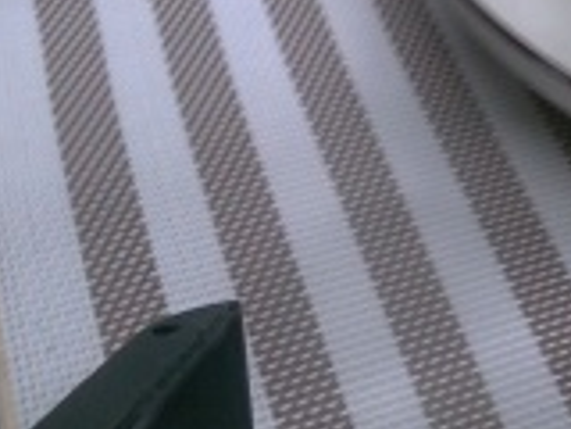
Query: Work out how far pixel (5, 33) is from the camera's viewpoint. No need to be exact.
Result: I'd estimate 0.18 meters.
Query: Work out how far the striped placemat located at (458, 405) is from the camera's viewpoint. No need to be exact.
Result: I'd estimate 0.12 meters.
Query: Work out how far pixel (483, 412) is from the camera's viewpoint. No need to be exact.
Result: I'd estimate 0.12 meters.
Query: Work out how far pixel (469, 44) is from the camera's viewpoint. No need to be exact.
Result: I'd estimate 0.17 meters.
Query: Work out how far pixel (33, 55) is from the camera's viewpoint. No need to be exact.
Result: I'd estimate 0.18 meters.
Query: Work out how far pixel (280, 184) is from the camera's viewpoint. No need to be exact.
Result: I'd estimate 0.15 meters.
